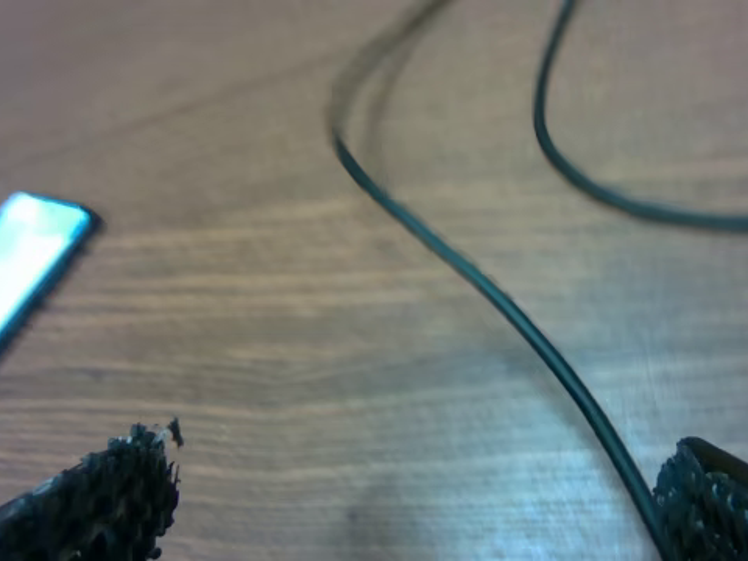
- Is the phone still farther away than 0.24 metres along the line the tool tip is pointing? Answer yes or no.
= no
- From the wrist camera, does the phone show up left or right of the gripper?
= left
